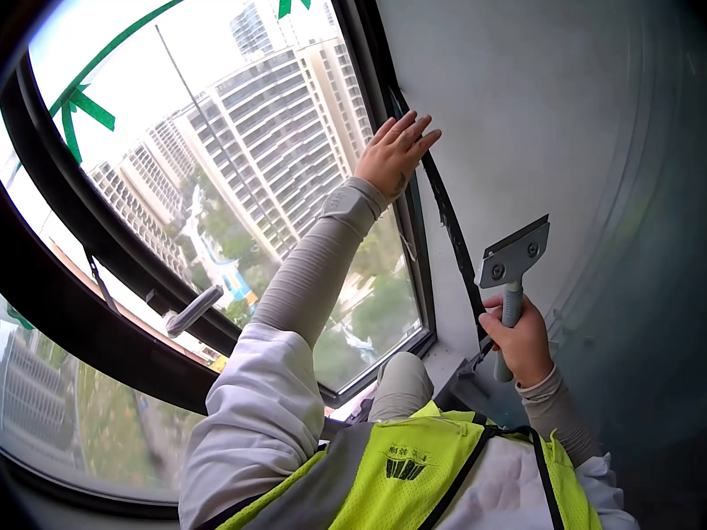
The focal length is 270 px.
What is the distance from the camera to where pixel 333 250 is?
0.318 meters

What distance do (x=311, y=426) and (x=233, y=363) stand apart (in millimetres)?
95

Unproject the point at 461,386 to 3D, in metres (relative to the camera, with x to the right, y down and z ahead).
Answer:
(0.515, 0.586, 1.144)

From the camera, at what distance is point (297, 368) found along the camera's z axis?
0.253 meters

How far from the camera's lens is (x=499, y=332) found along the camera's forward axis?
0.269 metres

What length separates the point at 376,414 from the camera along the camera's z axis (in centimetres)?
56.8

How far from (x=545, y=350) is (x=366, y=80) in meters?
0.483

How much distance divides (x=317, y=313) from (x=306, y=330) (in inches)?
0.95

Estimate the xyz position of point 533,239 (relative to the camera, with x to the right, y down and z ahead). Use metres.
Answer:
(0.186, -0.028, 0.238)

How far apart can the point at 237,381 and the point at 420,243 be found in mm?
572

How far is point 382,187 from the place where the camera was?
13.57 inches

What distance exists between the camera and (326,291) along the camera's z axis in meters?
0.317

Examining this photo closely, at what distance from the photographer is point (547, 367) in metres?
0.232

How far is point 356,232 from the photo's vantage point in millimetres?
338

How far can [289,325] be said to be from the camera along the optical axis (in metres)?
0.282

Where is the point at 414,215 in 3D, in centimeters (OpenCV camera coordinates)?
(14.2, -11.7, 62.0)
